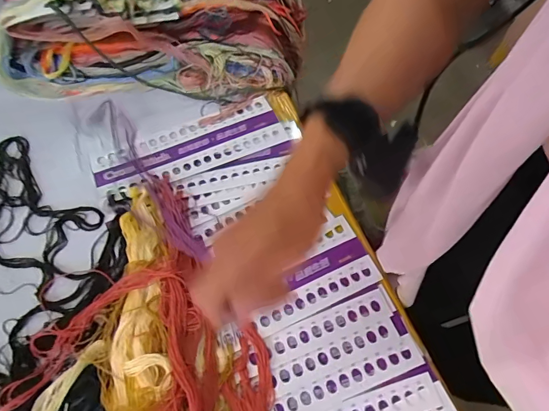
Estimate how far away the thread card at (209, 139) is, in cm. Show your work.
Edges: (95, 183), (294, 111)
Physical size ≈ 26.8 cm
Size in the image = sqrt((294 - 95)^2 + (183 - 111)^2) = 212 px
Focal length ≈ 400 px
Depth = focal length * physical size / size in the image = 400 * 26.8 / 212 = 50.6 cm
